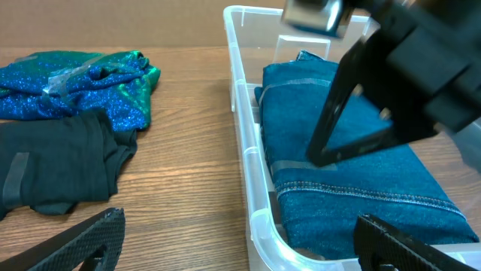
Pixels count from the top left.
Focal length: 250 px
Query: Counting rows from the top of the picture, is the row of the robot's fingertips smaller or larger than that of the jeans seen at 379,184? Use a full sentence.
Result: The row number is larger for the robot's fingertips.
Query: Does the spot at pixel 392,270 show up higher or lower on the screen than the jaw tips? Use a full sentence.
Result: In the photo, the spot at pixel 392,270 appears lower than the jaw tips.
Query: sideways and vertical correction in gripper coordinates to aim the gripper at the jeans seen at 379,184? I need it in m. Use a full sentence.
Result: To line the gripper up with the jeans seen at 379,184 in its own frame, it should move 0.135 m right and 0.074 m down.
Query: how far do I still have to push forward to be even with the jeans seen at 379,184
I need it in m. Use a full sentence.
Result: For the fingertips to be even with the jeans seen at 379,184, the arm must advance 0.121 m.
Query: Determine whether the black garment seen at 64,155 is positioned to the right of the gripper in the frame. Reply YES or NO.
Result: NO
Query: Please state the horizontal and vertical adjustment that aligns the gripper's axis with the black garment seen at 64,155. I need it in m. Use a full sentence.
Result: Aligning the claw with the black garment seen at 64,155 in the end effector's frame takes 0.187 m left and 0.058 m down.
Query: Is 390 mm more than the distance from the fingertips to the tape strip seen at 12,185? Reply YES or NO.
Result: YES
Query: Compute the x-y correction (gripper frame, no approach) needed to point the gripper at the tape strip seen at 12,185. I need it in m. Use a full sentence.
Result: To center the tape strip seen at 12,185 on the tool axis, the gripper moves 0.216 m left and 0.070 m down.
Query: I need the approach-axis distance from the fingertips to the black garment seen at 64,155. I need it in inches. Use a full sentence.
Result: The forward offset of the black garment seen at 64,155 from the gripper's fingertips along the tool axis is 5.9 in.
